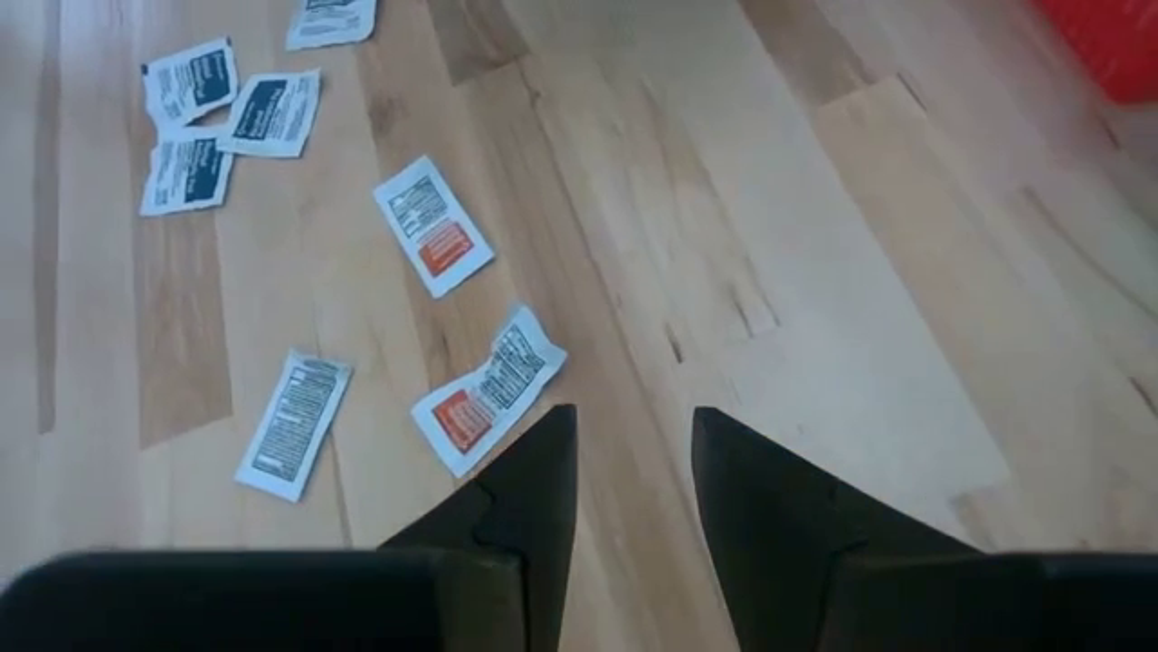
At full length, the crinkled white printed packet seen at <279, 459> measures close to 0.055 m.
Looking through the camera, the crinkled white printed packet seen at <279, 459> is about 0.233 m away.
